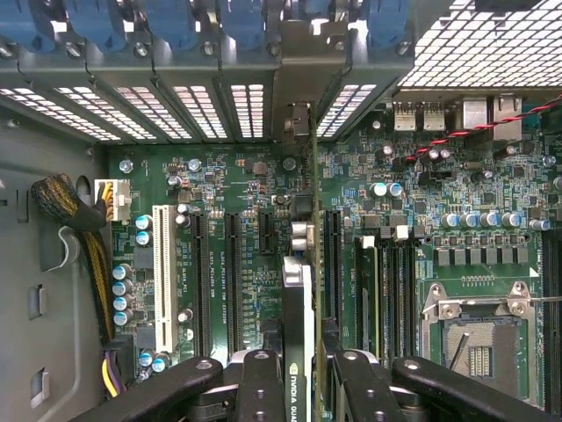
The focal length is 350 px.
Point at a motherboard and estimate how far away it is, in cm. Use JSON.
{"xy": [432, 245], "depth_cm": 22.2}
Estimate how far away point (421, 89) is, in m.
0.185
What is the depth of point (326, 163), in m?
0.219
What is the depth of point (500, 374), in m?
0.222
